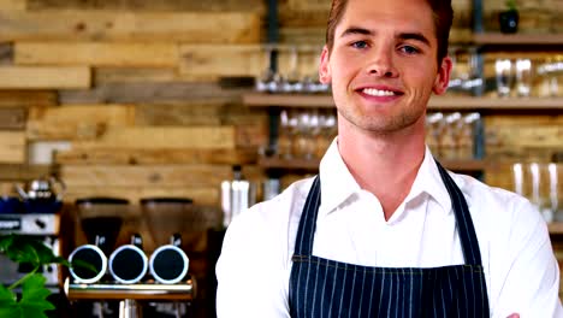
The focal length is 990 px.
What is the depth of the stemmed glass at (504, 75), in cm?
495.7
